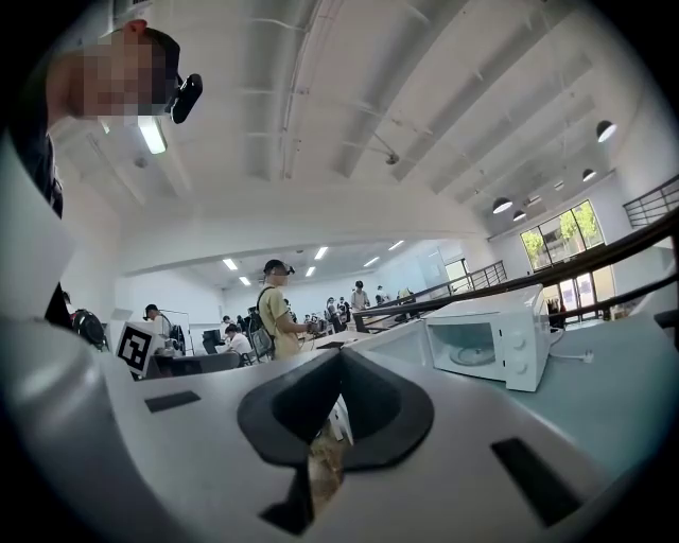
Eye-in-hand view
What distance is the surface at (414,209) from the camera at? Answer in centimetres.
That's 352.2 cm.
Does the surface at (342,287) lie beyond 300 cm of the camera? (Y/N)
Y
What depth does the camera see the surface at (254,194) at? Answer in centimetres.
228.5 cm from the camera.
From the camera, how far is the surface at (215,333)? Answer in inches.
Roughly 129.1 in from the viewpoint.
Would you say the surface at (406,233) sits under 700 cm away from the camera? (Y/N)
Y
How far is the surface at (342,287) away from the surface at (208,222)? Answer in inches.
Roughly 166.6 in in a straight line.
